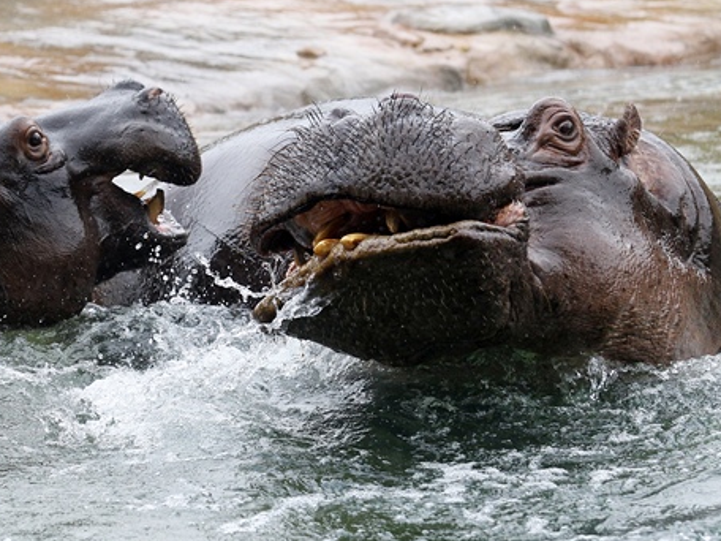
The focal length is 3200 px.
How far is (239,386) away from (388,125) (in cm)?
251

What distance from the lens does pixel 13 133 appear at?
35.2 feet

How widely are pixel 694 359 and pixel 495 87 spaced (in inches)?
959

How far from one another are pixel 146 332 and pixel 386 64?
2152 centimetres

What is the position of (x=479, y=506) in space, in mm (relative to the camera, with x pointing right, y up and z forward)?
(299, -592, 8028)

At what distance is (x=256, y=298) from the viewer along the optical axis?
11903 millimetres

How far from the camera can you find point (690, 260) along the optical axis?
9888 millimetres

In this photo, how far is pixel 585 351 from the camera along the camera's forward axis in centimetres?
941

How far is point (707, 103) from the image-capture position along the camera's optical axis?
3031cm

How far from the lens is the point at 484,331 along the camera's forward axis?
8.42 m

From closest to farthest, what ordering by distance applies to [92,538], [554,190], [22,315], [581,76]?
[92,538]
[554,190]
[22,315]
[581,76]

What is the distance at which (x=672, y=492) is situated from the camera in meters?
8.20

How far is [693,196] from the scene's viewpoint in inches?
396

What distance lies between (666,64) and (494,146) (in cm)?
3070

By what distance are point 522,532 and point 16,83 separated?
67.3 feet

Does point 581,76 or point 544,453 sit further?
point 581,76

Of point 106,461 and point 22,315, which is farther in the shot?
point 22,315

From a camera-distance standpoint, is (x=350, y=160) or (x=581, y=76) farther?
(x=581, y=76)

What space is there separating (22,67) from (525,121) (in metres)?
20.1

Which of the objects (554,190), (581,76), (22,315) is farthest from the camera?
(581,76)

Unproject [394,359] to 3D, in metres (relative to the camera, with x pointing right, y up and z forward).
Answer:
(0.09, -0.24, 8.63)

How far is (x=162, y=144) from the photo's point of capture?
10985 millimetres

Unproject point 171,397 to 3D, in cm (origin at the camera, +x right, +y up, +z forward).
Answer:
(-60, -41, 1019)
